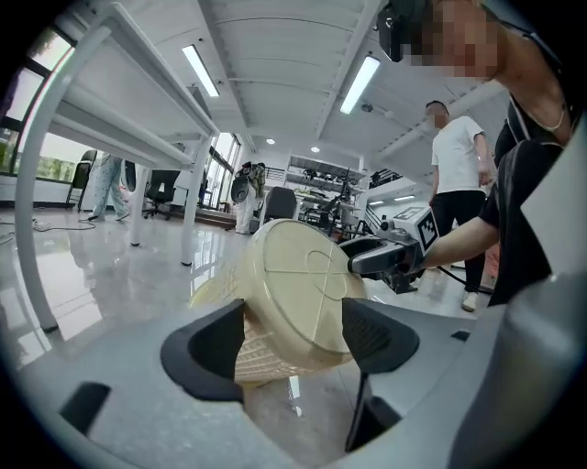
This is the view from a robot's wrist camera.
Query: The point at 339,283: more than 0.4 m from the lens or not?
A) Yes B) No
Result: B
Query: Depth-wise, which is further back, the point at 377,137 or the point at 215,131?
A) the point at 377,137 B) the point at 215,131
Result: A
Query: Which is the more distant of the point at 203,237 and the point at 354,147?
A) the point at 354,147 B) the point at 203,237
Result: A
Query: Tell me how far into the scene the point at 386,163 sits, measured from the camera.
A) 5.77 m B) 3.60 m C) 2.25 m
Result: B
Query: Estimate depth: the point at 381,129.
A) 0.66 m B) 4.95 m C) 1.29 m D) 2.52 m
Result: D
Query: Kindly provide the distance between the point at 354,147 and the point at 386,163.
A) 1.19 m B) 0.74 m C) 1.89 m
Result: A
